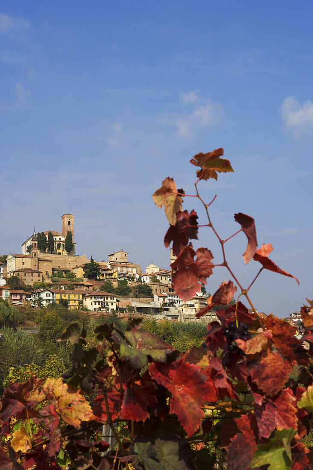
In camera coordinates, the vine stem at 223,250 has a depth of 4.8 feet.
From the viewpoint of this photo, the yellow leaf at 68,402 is 4.9 feet away.
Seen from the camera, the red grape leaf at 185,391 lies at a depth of 4.8 feet.
